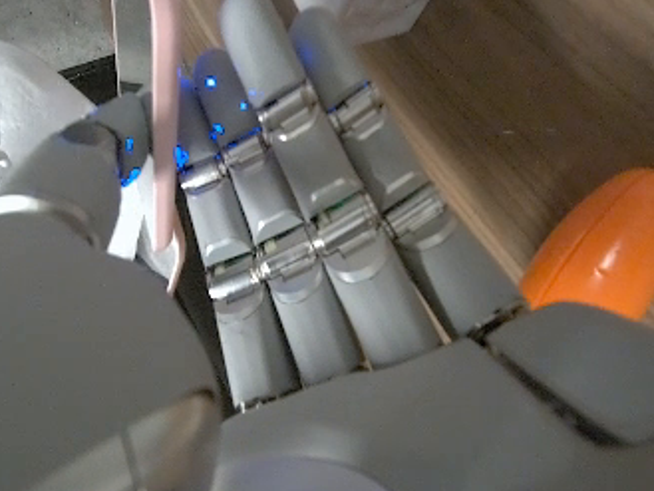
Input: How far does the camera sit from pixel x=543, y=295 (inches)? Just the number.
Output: 7.0
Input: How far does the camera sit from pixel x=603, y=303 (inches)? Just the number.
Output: 6.5
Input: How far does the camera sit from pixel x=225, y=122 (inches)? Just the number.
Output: 4.5
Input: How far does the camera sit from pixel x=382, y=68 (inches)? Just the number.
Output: 10.1
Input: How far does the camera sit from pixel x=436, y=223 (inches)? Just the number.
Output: 3.9
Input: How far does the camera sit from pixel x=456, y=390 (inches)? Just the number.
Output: 2.6
